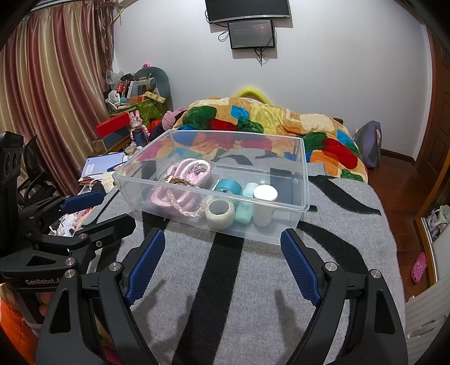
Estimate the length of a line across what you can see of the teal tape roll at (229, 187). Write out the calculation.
Physical size ≈ 3.6 cm
Opposite edges: (216, 183), (242, 188)
Apparent size = sqrt((242 - 216)^2 + (188 - 183)^2) = 26 px
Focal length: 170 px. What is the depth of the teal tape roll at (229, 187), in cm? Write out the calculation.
Distance from the camera = focal length * physical size / apparent size = 170 * 3.6 / 26 = 23.5 cm
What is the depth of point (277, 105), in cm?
150.1
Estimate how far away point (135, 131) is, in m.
1.08
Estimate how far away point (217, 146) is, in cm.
31.5
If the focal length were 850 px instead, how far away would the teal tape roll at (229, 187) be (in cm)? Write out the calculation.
Distance from the camera = focal length * physical size / apparent size = 850 * 3.6 / 26 = 117.7 cm
